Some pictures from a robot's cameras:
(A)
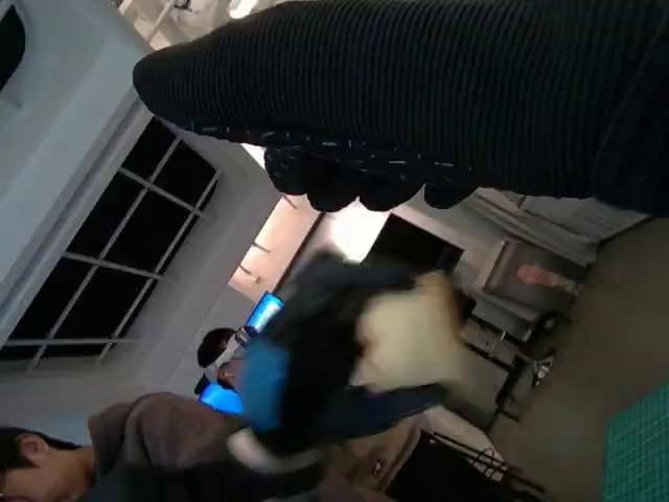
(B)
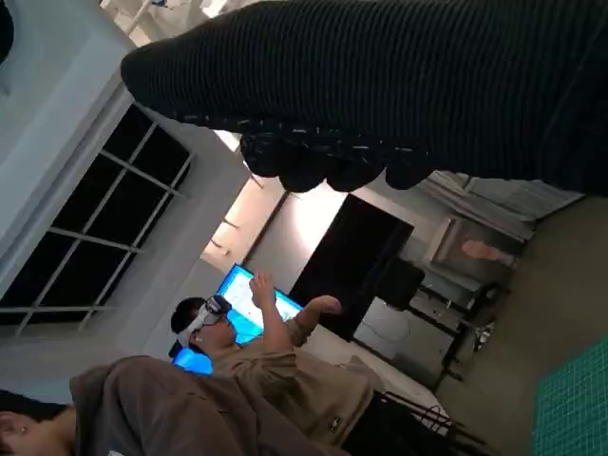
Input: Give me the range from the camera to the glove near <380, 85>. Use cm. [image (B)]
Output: 7 centimetres.
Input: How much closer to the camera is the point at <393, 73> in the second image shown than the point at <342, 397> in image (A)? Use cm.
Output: 14 centimetres.
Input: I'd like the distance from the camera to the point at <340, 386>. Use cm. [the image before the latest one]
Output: 21 centimetres.
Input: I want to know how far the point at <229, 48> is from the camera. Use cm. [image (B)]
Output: 9 centimetres.
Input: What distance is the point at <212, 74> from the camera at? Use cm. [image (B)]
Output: 9 centimetres.
